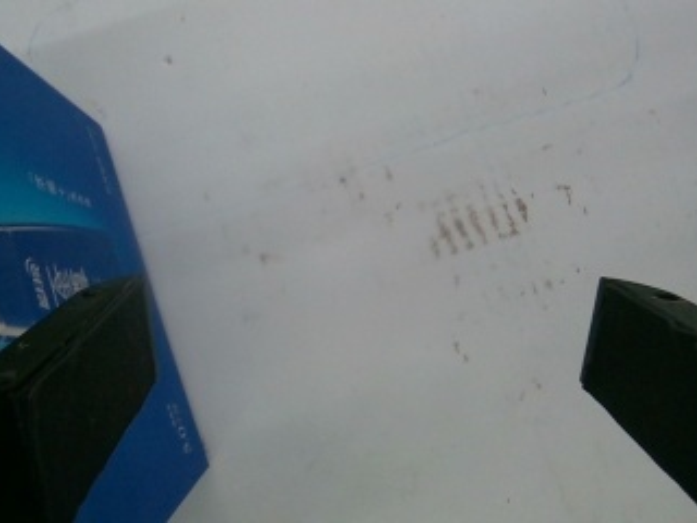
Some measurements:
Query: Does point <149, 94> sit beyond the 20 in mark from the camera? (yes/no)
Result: No.
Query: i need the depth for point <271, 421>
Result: Approximately 12.3 in.
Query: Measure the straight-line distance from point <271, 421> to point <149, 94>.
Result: Approximately 9.5 in.
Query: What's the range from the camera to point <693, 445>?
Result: Approximately 2.9 in.
